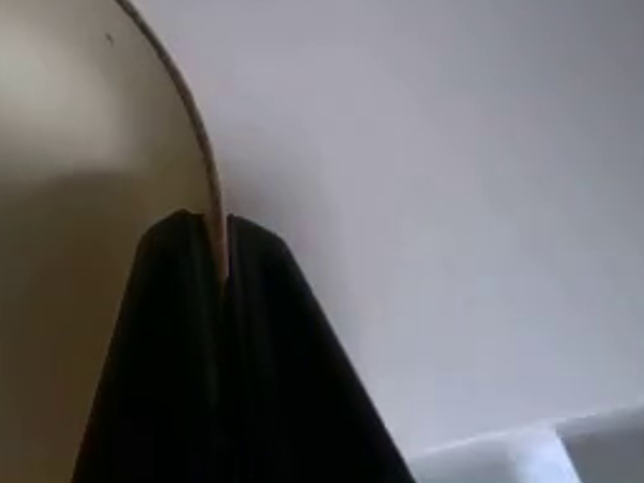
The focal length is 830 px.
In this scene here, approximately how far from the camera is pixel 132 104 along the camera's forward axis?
0.137m

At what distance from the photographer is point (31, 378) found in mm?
143

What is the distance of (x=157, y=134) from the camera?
0.134 metres

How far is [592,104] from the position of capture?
0.154 m

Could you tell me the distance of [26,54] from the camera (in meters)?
0.143

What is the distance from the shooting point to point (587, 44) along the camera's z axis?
0.507ft

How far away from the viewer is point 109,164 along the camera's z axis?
0.142 metres

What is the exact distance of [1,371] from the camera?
14.4cm
